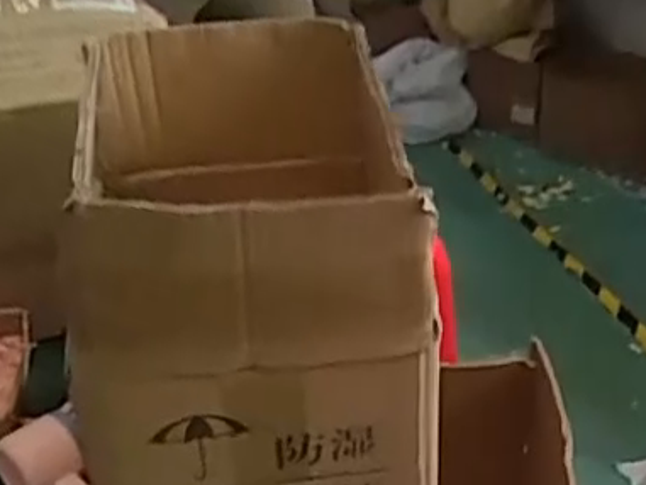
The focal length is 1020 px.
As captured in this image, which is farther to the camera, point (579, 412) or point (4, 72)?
point (579, 412)

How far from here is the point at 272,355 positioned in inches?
24.06

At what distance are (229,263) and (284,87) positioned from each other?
0.300m

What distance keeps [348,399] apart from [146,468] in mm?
137

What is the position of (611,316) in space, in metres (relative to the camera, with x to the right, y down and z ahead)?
(0.681, 0.174, 2.341)

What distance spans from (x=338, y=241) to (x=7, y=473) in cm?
36.8

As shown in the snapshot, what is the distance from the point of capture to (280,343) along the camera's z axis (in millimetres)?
608

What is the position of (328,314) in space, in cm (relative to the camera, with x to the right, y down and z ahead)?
(0.4, 4.3, 59.9)

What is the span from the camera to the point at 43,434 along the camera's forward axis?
78.3cm

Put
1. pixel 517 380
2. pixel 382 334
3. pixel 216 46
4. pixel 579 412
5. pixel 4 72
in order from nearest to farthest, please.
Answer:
pixel 382 334
pixel 216 46
pixel 4 72
pixel 517 380
pixel 579 412

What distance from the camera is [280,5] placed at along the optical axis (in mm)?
1605

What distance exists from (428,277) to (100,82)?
36.2 centimetres

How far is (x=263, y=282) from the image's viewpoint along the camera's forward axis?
57.8cm

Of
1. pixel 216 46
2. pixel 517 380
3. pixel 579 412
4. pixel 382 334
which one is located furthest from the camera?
pixel 579 412

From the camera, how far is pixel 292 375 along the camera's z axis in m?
0.623

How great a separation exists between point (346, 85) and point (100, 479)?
14.08 inches

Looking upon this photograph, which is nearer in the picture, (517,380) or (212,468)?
(212,468)

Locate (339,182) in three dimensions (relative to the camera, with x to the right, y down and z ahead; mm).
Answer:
(15, -50, 860)

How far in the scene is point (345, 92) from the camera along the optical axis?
831 mm

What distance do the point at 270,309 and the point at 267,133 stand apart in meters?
0.323

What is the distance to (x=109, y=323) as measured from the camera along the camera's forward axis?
0.594m

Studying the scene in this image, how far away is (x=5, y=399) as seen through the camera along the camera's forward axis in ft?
2.769
